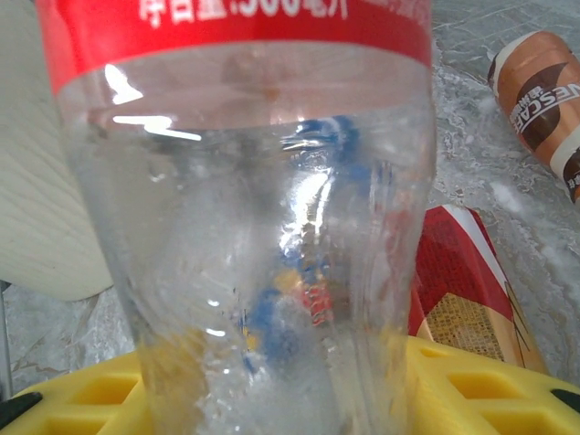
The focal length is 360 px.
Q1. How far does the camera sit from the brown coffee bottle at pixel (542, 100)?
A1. 25 centimetres

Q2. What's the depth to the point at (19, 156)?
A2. 29 centimetres

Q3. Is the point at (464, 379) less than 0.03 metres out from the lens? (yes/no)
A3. no

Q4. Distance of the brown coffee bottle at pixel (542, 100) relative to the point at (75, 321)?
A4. 49 centimetres

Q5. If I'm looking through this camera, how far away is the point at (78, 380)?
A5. 7 centimetres

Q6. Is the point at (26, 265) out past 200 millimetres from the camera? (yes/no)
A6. yes

